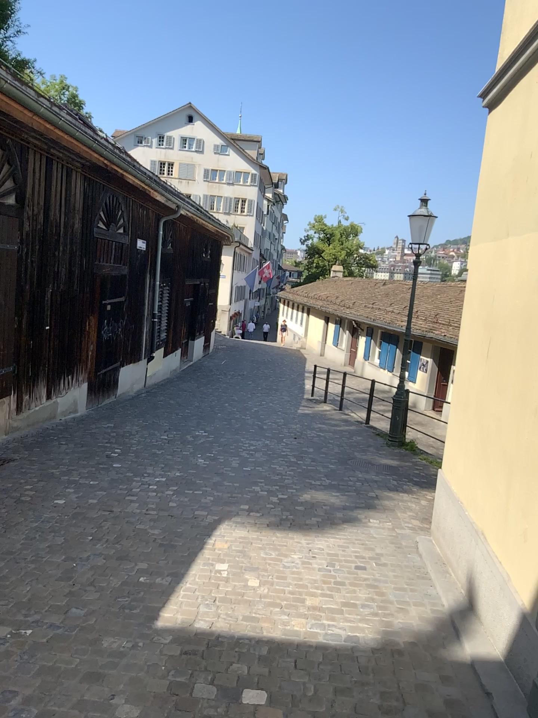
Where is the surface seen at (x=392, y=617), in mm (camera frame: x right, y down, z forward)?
(698, 1487, 3430)

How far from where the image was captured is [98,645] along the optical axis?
2863 mm

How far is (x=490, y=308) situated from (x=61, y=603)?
3.11m

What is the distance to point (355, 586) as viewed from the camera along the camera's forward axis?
3.82 meters

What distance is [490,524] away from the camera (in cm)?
338

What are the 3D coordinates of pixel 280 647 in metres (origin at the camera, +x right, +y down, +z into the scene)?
(0.05, 1.44, 2.97)

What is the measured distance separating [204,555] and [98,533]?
34.5 inches

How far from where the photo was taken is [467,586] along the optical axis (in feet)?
11.8

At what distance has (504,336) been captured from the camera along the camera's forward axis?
138 inches

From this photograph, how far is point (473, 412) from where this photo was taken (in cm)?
398

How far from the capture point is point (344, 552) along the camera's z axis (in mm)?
4383

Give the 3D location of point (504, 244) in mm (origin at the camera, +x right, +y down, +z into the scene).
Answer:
(1505, -725, 3854)

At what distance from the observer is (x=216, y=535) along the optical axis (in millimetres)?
4555

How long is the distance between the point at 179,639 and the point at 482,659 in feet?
4.91

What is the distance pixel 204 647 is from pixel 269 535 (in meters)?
1.72

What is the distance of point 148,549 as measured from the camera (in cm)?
419
